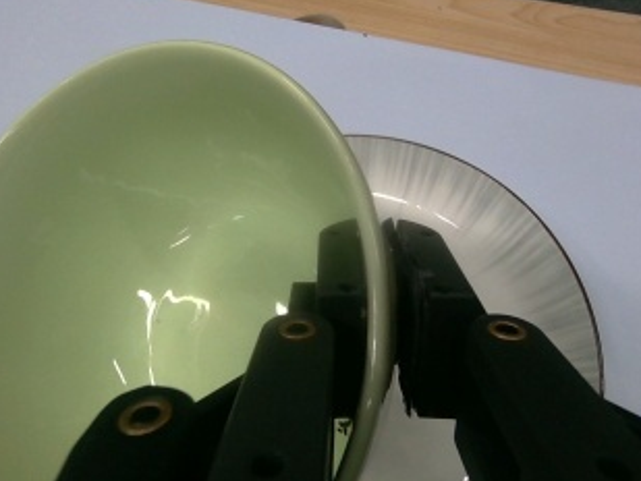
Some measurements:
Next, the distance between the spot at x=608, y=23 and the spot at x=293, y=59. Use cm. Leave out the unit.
22
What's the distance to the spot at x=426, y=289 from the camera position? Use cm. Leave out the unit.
7
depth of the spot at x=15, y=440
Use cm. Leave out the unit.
12
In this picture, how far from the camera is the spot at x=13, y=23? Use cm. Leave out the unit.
35
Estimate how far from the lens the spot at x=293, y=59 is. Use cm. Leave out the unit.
29
